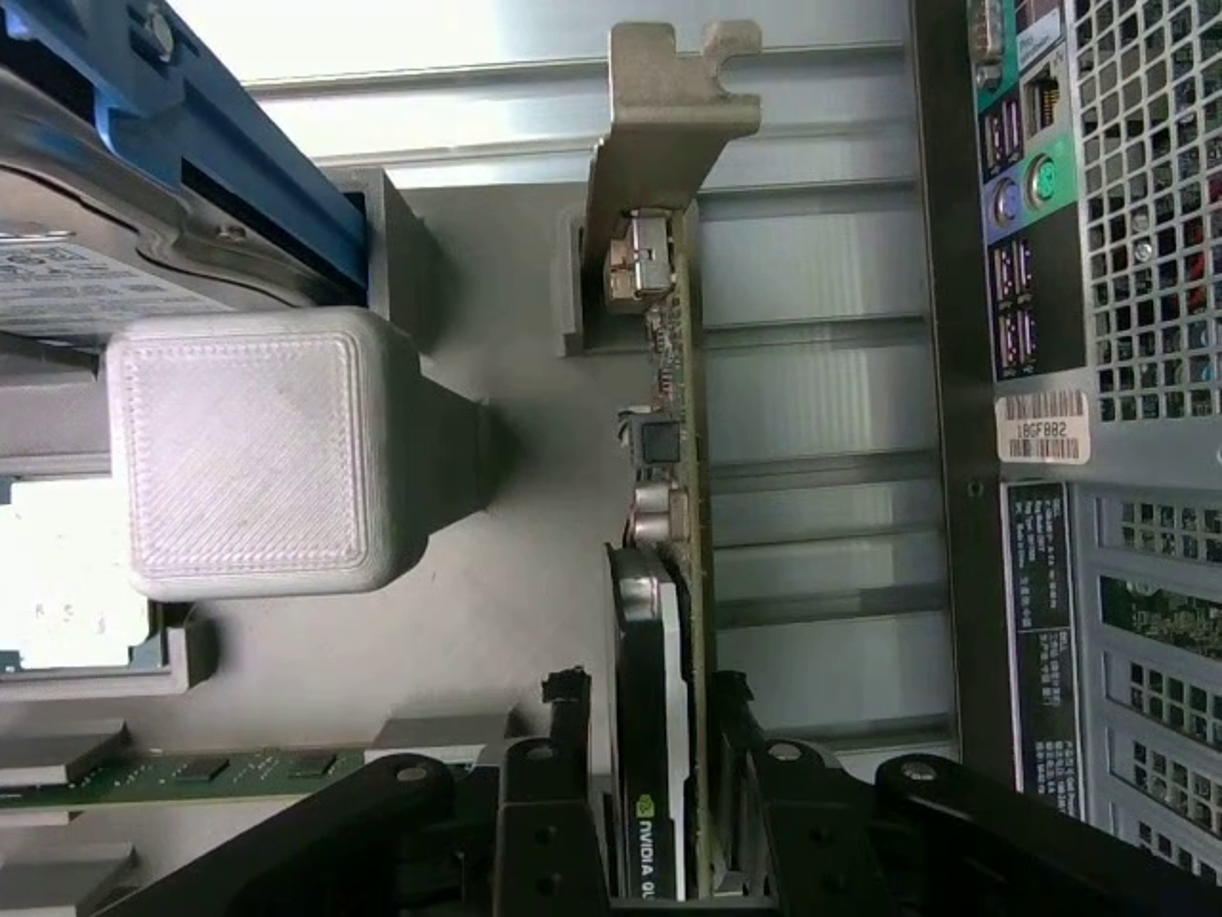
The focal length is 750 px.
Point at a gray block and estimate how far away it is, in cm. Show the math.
Position in the image: (239, 449)
Opposite edges: (298, 311), (314, 595)
Span in the image = √((314 − 298)² + (595 − 311)²) = 284 px
Real span ≈ 2.8 cm
Depth = focal length × real span / span in the image = 750 × 2.8 / 284 = 7.4 cm
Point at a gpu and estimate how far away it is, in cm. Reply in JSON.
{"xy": [669, 575], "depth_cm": 14.4}
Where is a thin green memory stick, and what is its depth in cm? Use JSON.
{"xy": [193, 774], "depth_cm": 19.5}
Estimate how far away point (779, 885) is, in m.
0.075
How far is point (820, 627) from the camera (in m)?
0.222
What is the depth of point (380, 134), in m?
0.216
